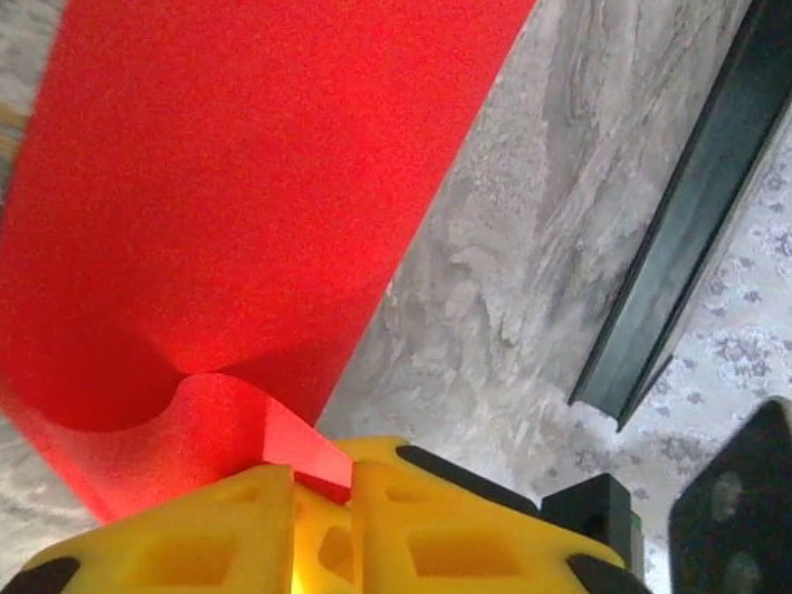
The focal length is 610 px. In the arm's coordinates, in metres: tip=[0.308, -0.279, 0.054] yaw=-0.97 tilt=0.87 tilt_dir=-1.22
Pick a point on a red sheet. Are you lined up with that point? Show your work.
Red sheet: at (270, 72)
Spot straight below the gripper: (172, 381)
Error right in the image ≈ 0.026 m
Error up in the image ≈ 0.051 m
Image right, in the arm's axes = (cos(yaw), sin(yaw)) = (cos(-0.97), sin(-0.97)) = (0.565, -0.825)
Image up, in the arm's axes = (-sin(yaw), cos(yaw)) = (0.825, 0.565)
Move = error right · image right + error up · image up = 0.026 · (0.565, -0.825) + 0.051 · (0.825, 0.565) = (0.057, 0.007) m
Goal = tip + move = (0.308, -0.279) + (0.057, 0.007) = (0.365, -0.272) m
Distance to move = √(0.057² + 0.007²) = 0.057 m
Lined up (within 0.02 m)? 0.057 ≥ 0.02, so no
